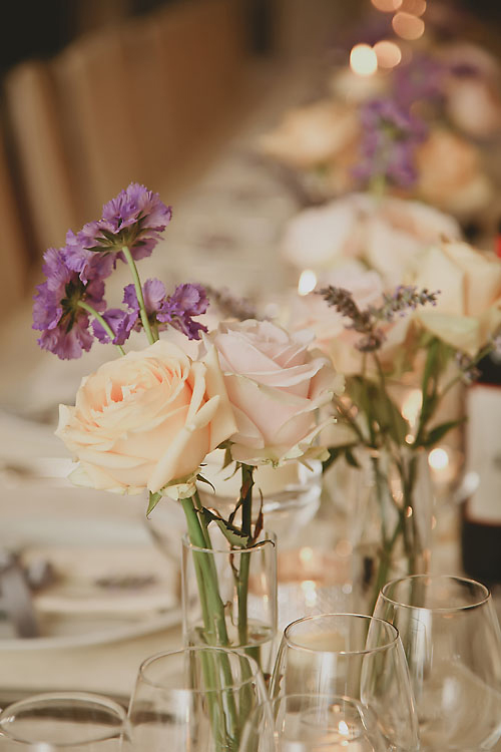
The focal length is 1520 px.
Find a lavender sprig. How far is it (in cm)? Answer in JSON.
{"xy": [375, 313], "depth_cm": 98.6}
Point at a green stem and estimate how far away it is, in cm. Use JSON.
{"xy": [244, 554], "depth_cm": 87.9}
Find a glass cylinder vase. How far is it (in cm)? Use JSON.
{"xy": [390, 519], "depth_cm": 106.9}
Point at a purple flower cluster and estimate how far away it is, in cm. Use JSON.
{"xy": [91, 275], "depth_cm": 85.6}
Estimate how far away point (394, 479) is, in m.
1.059
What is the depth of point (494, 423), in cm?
122.8
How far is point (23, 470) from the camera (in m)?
1.416
